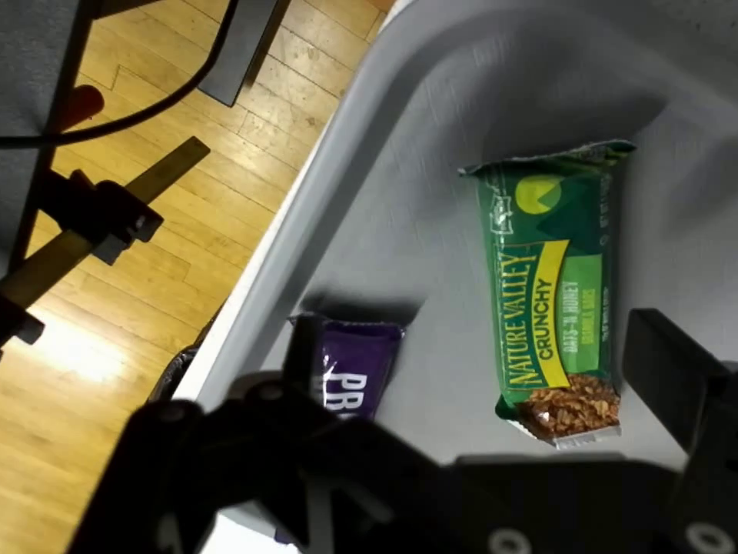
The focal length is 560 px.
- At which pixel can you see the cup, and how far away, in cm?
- No cup in view, so I can't say.
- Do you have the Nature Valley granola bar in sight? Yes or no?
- Yes
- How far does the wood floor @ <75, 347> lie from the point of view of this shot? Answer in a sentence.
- Looking through the camera, the wood floor @ <75, 347> is about 153.8 cm away.
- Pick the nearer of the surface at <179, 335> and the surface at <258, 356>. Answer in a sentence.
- Between the surface at <179, 335> and the surface at <258, 356>, the one that comes first in depth is the surface at <258, 356>.
